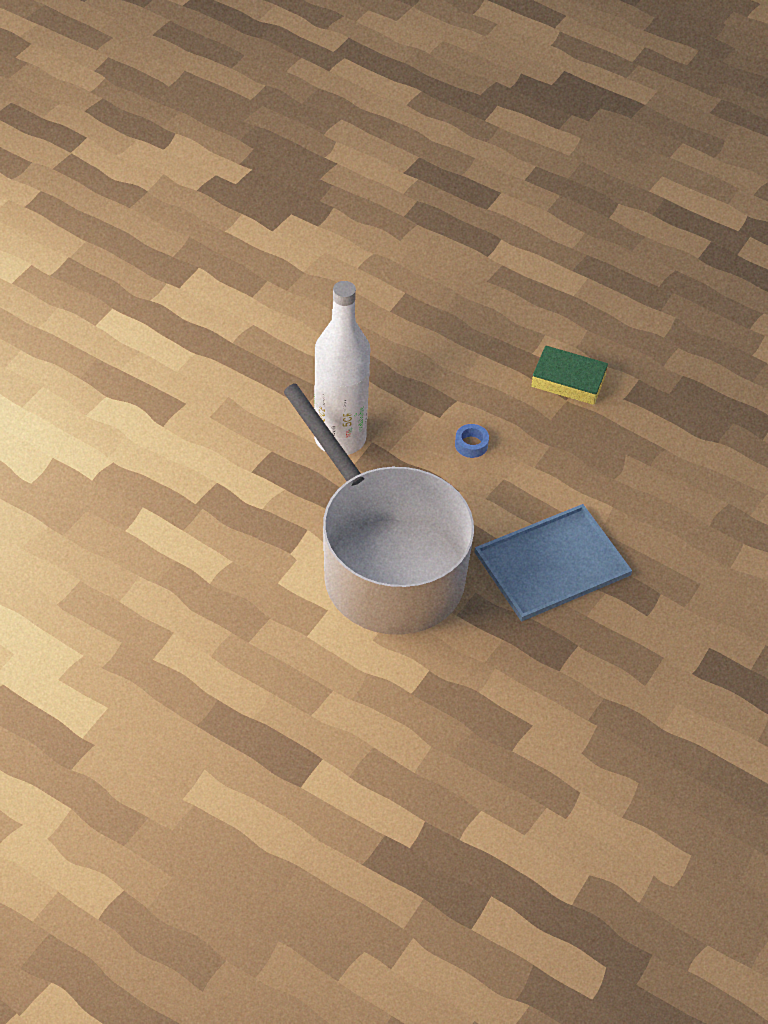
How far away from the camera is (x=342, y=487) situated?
240.7 cm

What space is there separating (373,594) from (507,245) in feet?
2.575

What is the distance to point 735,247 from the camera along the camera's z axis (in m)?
2.887

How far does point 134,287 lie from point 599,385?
73.6 cm

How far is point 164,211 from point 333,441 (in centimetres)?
65.7

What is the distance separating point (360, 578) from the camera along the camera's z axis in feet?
7.609

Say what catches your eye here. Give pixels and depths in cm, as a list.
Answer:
- pot (390, 540): 249.4 cm
- tray (552, 562): 248.3 cm

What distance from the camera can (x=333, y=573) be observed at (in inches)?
93.38

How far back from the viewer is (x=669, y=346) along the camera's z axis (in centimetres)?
274.7

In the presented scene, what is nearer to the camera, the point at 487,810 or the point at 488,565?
the point at 487,810

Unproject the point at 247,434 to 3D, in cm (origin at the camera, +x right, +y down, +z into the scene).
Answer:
(-19.9, -11.3, 260.8)

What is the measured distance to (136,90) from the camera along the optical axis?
306.9 cm

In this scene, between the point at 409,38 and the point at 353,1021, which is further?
the point at 409,38

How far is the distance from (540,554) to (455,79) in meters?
1.030

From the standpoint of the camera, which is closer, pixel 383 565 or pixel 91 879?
pixel 91 879

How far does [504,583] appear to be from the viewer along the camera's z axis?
96.76 inches

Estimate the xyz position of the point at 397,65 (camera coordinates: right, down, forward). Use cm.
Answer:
(2.4, -78.1, 313.6)

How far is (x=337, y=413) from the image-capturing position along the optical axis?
2517 millimetres
